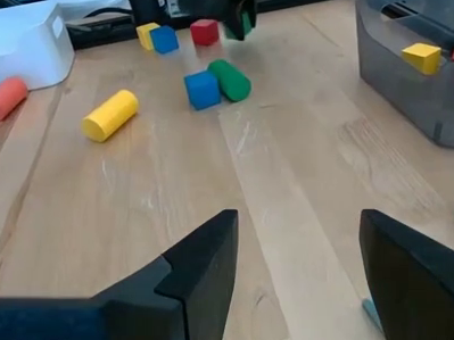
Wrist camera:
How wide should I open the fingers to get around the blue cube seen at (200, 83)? Roughly 34 mm.
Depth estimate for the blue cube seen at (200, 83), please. I'd say 403 mm.
